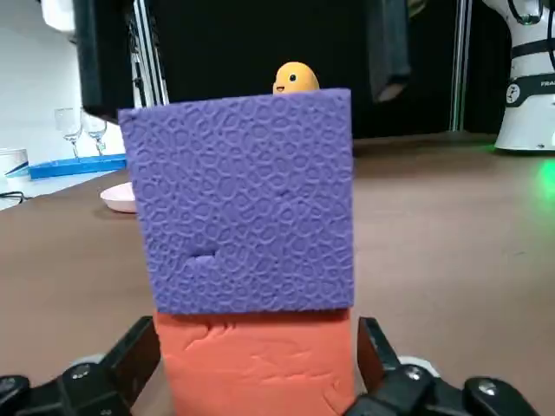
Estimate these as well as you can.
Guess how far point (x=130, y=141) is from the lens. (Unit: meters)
approximately 0.092 meters
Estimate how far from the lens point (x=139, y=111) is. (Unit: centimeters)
approximately 8.9 centimeters
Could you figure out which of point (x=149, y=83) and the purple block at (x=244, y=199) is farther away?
point (x=149, y=83)
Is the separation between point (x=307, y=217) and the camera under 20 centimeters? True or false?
true
